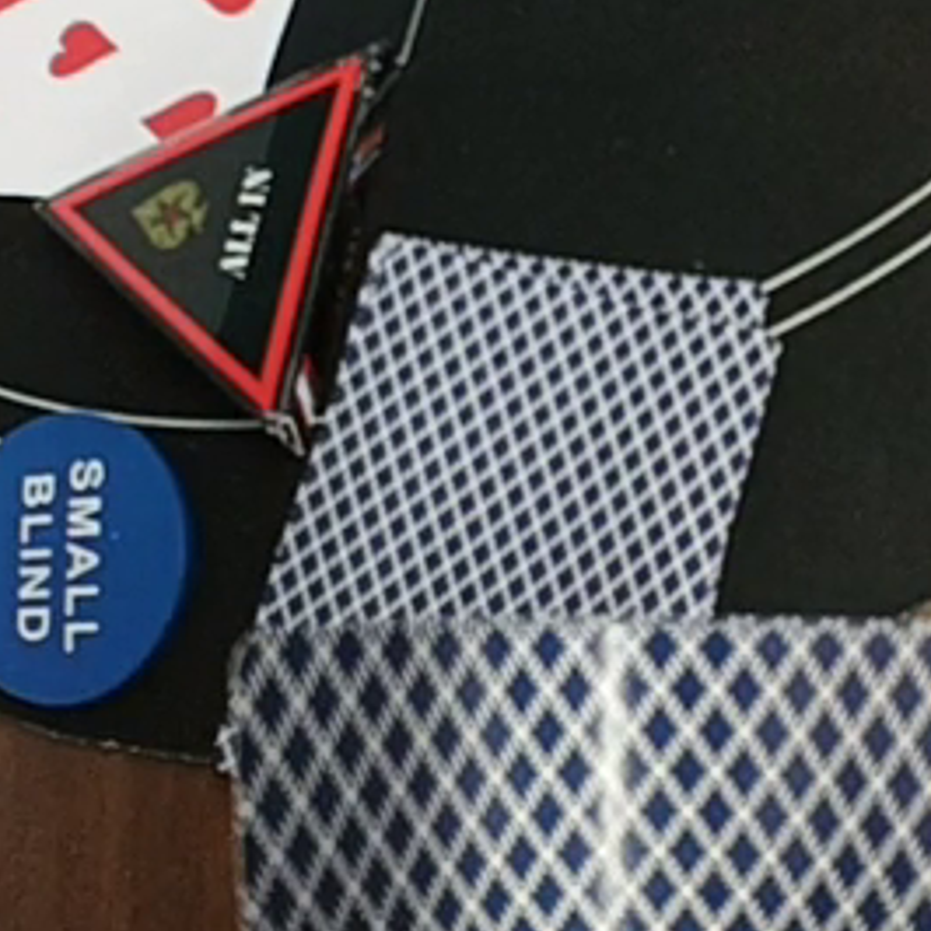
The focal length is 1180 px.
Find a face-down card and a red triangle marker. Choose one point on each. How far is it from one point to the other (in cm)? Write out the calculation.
Face-down card: pixel (523, 425), depth ~ 17.1 cm
Red triangle marker: pixel (218, 225), depth ~ 18.0 cm
Offset across the image ~ 5.9 cm
Depth offset = 18.0 - 17.1 = 0.9 cm
Distance = sqrt(offset across the image**2 + depth offset**2) = sqrt(5.9**2 + 0.9**2) = 6.0 cm
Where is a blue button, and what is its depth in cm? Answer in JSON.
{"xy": [61, 554], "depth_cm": 17.1}
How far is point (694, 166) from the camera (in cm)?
18.3
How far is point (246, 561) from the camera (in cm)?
17.1
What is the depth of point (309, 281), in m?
0.175
